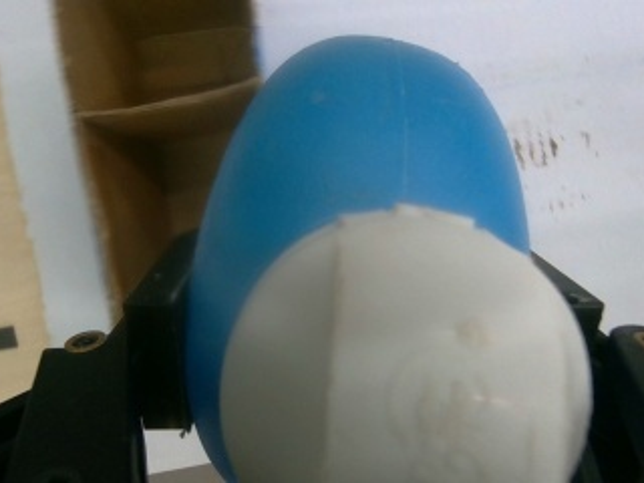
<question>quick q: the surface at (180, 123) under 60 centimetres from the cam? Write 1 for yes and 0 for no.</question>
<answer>1</answer>
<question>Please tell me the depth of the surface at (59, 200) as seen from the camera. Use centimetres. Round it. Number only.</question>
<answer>38</answer>
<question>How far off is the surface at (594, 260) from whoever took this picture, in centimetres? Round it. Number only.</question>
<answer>43</answer>
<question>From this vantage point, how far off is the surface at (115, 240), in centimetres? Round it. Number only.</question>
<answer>24</answer>
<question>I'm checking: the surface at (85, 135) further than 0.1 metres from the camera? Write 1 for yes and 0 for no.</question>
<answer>1</answer>
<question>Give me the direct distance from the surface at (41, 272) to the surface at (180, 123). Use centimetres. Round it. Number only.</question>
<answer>21</answer>
